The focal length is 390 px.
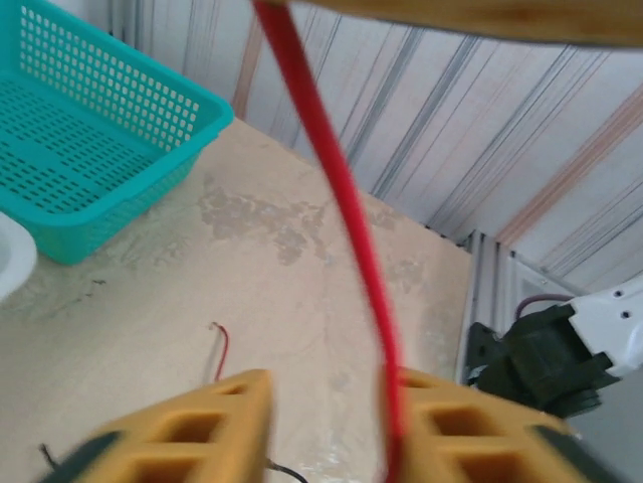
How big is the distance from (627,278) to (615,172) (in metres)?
0.19

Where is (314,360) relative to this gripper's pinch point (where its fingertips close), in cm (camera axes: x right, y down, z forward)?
(-0.3, 9.0, 30.8)

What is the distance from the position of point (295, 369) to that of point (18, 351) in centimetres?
23.5

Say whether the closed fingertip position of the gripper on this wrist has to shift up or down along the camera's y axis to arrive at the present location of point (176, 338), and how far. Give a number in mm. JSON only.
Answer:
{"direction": "down", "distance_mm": 59}

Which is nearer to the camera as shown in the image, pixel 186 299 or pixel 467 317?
pixel 186 299

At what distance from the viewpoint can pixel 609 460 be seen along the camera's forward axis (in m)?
0.47

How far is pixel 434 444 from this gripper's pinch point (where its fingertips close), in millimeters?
39

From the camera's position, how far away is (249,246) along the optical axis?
1.550 feet

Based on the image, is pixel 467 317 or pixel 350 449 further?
pixel 467 317

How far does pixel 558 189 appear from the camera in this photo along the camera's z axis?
0.59 metres

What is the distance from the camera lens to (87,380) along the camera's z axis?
12.41 inches

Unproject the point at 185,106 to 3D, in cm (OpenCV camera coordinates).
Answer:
(-16.0, -16.0, 47.2)

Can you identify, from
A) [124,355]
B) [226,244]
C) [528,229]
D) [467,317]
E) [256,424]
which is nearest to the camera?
[256,424]

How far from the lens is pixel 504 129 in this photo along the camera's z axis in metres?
0.57

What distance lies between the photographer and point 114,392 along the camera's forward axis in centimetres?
31.6

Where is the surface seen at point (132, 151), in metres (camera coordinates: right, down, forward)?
(-0.237, -0.112, 0.498)

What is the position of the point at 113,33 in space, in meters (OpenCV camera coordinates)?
(-0.368, -0.368, 0.696)

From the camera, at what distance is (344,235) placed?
0.55 m

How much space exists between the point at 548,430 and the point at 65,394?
1.143ft

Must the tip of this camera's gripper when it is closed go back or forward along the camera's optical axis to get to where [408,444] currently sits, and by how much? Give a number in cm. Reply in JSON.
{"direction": "back", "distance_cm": 3.3}

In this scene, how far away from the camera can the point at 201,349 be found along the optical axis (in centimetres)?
36.6

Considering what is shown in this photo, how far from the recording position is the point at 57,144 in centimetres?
46.2

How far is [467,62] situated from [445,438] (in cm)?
58.3

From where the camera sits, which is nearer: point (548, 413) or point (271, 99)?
point (548, 413)

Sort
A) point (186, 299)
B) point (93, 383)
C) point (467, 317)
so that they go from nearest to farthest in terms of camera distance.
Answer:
point (93, 383)
point (186, 299)
point (467, 317)

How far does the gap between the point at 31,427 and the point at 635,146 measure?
727 mm

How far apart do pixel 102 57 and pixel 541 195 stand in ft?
2.10
